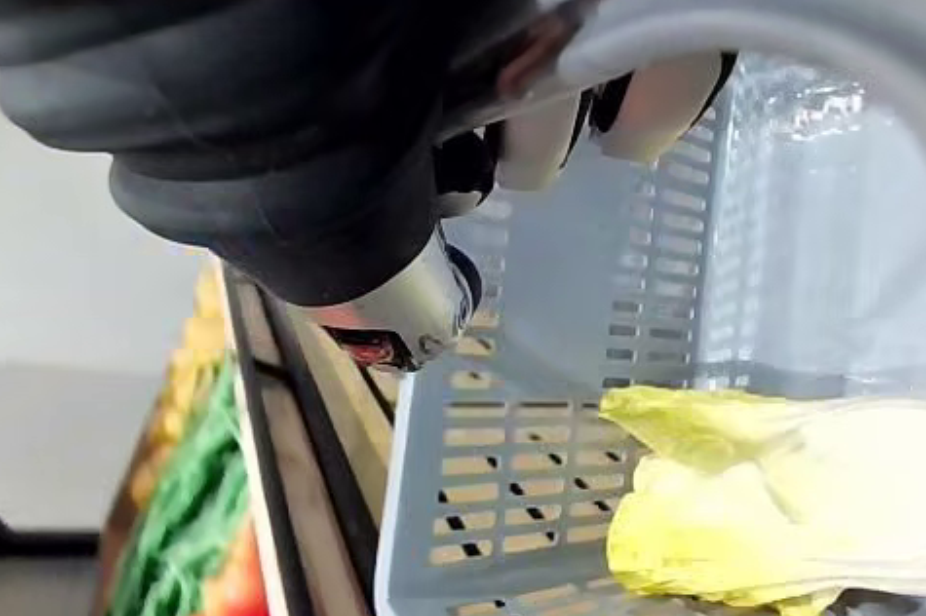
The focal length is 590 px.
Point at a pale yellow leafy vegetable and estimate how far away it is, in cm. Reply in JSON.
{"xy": [782, 505], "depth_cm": 25.8}
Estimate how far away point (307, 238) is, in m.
0.075
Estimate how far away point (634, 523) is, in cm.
30.5
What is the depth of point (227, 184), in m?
0.071
